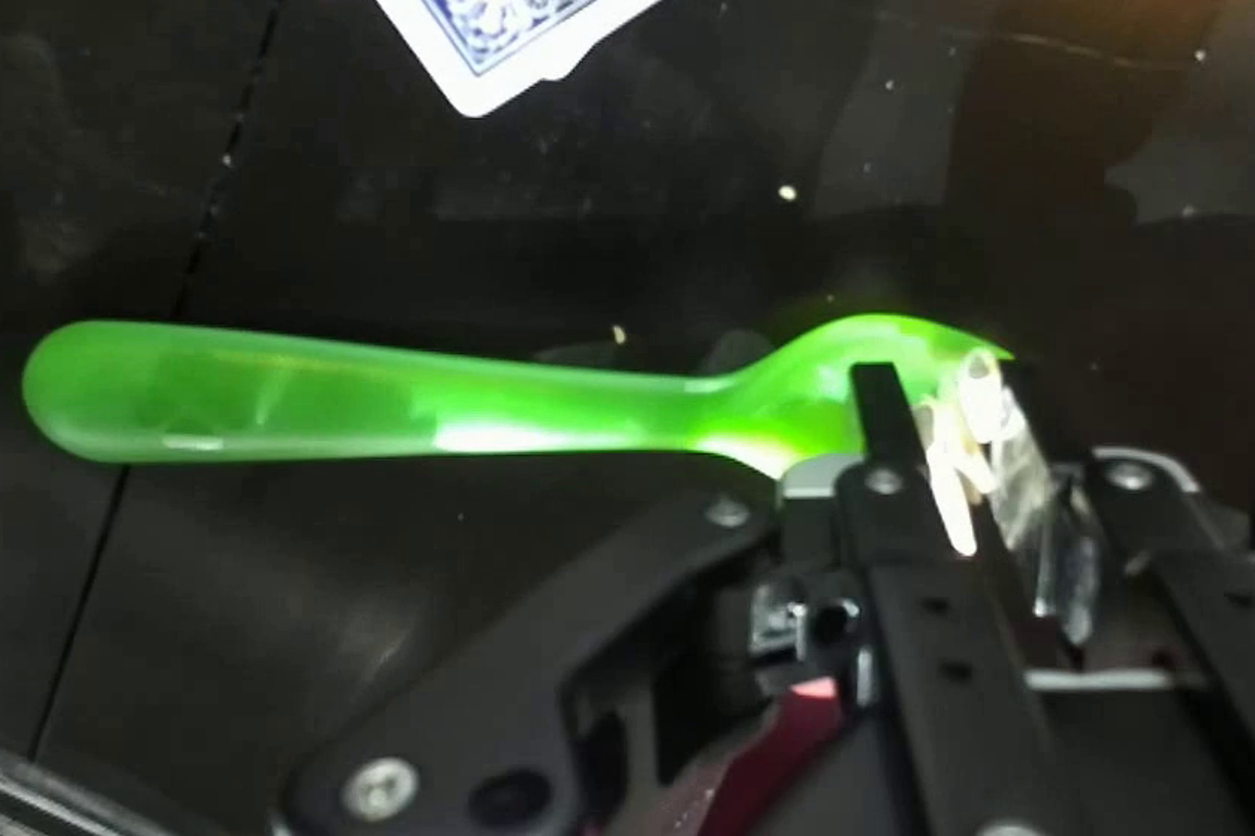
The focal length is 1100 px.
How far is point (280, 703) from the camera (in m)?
0.190
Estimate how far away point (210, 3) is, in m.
0.155
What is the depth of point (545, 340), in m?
0.177
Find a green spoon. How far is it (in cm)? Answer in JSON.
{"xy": [515, 407], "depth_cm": 17.0}
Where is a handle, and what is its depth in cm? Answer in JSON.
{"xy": [283, 395], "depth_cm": 16.5}
